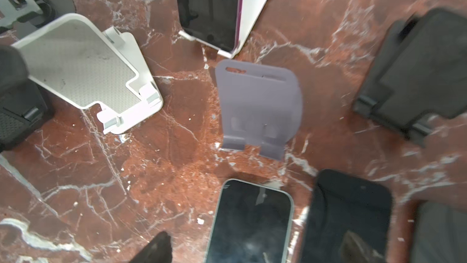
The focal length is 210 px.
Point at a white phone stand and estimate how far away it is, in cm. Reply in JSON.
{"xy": [88, 64], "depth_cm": 17.9}
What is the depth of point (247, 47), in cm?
24.9
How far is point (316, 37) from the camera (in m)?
0.24
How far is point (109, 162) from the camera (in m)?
0.23
